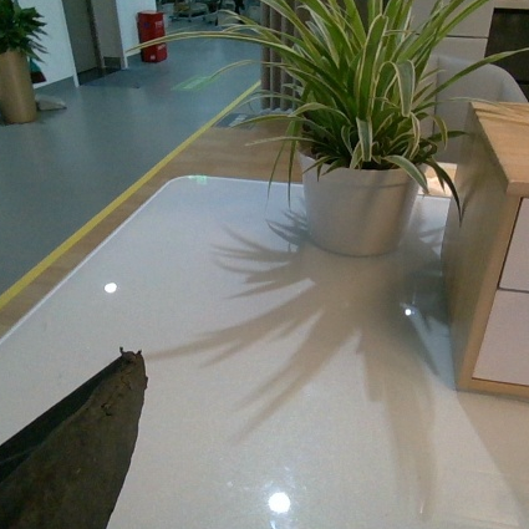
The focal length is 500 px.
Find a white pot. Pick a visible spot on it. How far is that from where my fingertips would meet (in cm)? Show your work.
Where the fingertips would meet: pixel (343, 373), depth ≈ 10.2 cm
White pot: pixel (356, 205), depth ≈ 63.0 cm
Forward = object depth − fingertip depth = 63.0 − 10.2 = 52.8 cm
Right of the fingertips ≈ 6.3 cm
Down from the fingertips ≈ -10.0 cm
Straight-line distance = √(forward² + right² + down²) = √(52.8² + 6.3² + (-10.0)²) = 54.1 cm
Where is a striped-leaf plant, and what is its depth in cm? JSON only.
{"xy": [370, 62], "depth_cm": 54.0}
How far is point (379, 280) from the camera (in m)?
0.638
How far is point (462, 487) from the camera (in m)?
0.381
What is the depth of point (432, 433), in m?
0.424
